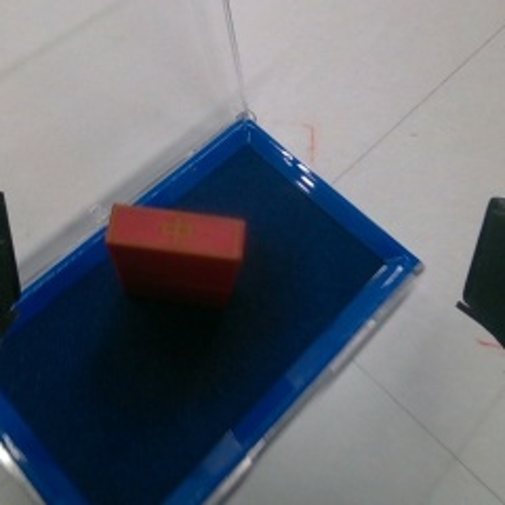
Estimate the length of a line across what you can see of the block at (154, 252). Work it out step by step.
Real span ≈ 3.3 cm
Edge pixels: (106, 245), (241, 265)
Span in the image = √((241 - 106)² + (265 - 245)²) = 136 px
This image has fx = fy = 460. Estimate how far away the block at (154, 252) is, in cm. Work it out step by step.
Distance from the camera = focal length · real span / span in the image = 460 · 3.3 / 136 = 11.2 cm
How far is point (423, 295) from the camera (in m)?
0.17
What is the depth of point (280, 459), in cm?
14.1
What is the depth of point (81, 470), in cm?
12.5
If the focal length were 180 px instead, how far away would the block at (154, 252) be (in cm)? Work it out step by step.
Distance from the camera = focal length · real span / span in the image = 180 · 3.3 / 136 = 4.4 cm
